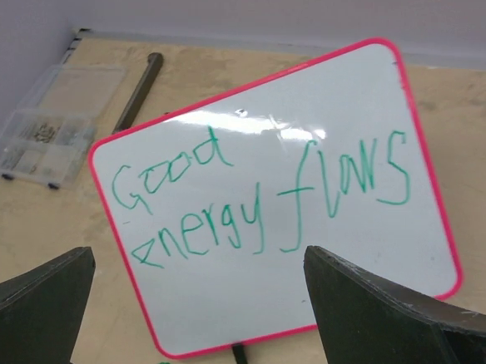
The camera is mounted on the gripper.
The whiteboard has a width of 347 mm.
